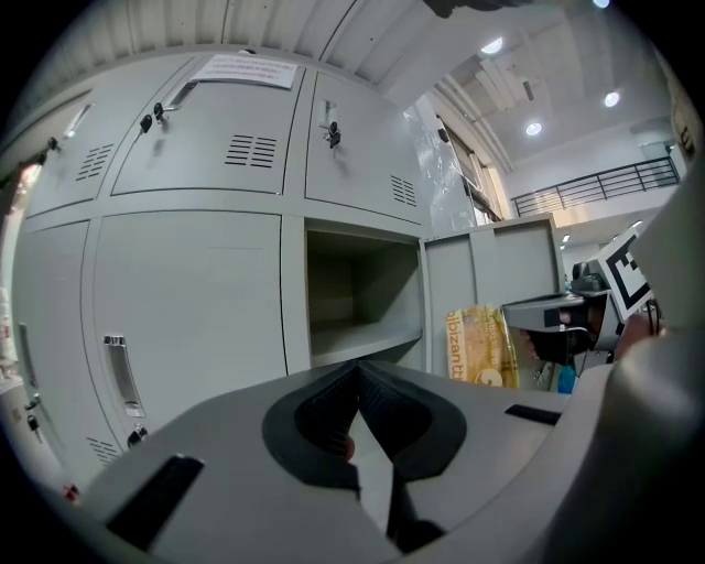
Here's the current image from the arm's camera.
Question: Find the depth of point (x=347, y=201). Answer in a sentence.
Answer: Point (x=347, y=201) is at a depth of 9.6in.

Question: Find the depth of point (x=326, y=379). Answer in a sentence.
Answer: Point (x=326, y=379) is at a depth of 3.2in.

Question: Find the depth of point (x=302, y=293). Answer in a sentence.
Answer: Point (x=302, y=293) is at a depth of 7.9in.

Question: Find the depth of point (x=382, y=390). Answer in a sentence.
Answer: Point (x=382, y=390) is at a depth of 3.0in.

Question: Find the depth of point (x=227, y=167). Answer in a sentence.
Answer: Point (x=227, y=167) is at a depth of 6.2in.

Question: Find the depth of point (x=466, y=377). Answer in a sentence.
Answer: Point (x=466, y=377) is at a depth of 7.1in.

